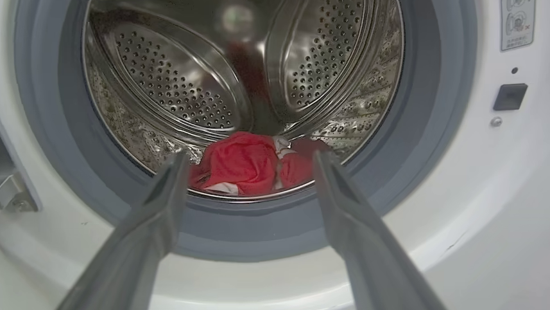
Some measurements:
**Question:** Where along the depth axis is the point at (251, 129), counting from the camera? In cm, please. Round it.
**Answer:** 69 cm

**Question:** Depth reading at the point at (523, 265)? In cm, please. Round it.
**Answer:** 37 cm

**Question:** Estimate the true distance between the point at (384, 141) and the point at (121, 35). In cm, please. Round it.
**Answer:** 50 cm

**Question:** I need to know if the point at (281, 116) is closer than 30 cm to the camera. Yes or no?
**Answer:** no

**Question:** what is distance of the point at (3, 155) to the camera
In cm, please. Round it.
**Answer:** 23 cm

